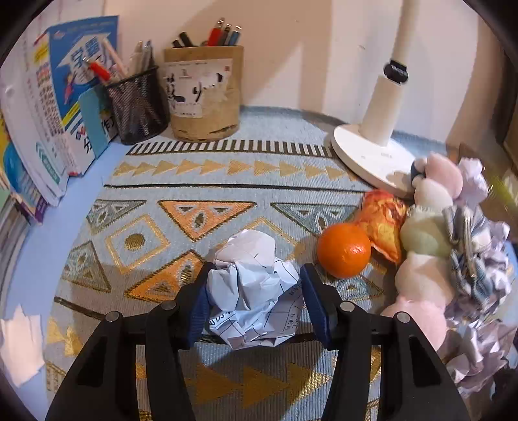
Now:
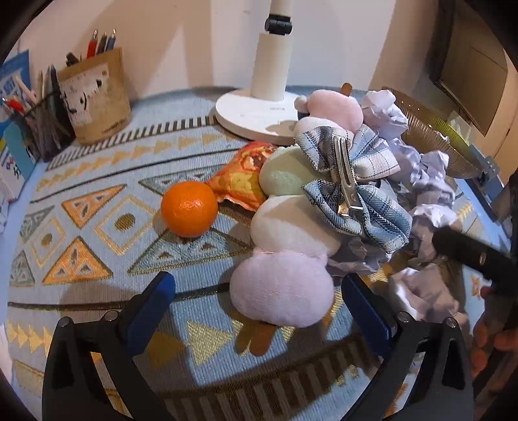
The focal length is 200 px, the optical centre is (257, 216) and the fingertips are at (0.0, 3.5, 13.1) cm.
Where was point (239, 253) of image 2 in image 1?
[375, 296]
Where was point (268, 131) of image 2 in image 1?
[388, 181]
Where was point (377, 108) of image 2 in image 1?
[469, 176]
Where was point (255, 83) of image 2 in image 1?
[367, 123]
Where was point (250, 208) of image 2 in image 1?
[390, 258]
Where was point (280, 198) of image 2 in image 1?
[423, 257]
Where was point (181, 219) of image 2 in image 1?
[346, 262]
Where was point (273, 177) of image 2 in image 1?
[418, 237]
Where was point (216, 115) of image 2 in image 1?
[335, 148]
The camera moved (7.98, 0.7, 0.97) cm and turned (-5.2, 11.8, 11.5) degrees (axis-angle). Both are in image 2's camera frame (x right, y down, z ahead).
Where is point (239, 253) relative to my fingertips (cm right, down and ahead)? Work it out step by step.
Match in image 1: (375, 296)
Lens distortion: too large to triangulate
Estimated depth ~ 12.8 cm
Right of the camera = (x - centre x) * depth / focal length = (239 - 257) * 12.8 / 200 = -1.2 cm
Down from the camera = (y - centre y) * depth / focal length = (253 - 216) * 12.8 / 200 = 2.4 cm
Offset = (right, down, depth) - fingertips = (-1.2, 2.4, 12.8) - (0.0, 3.5, 13.1) = (-1.2, -1.1, -0.3) cm
Would the fingertips close on that exact spot? maybe
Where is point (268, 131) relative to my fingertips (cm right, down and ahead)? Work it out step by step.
Match in image 1: (388, 181)
Lens distortion: too large to triangulate
Estimated depth ~ 19.1 cm
Right of the camera ~ 1.1 cm
Down from the camera ~ -8.6 cm
Offset = (right, down, depth) - fingertips = (1.1, -8.6, 19.1) - (0.0, 3.5, 13.1) = (1.1, -12.1, 6.0) cm
Would the fingertips close on that exact spot? no
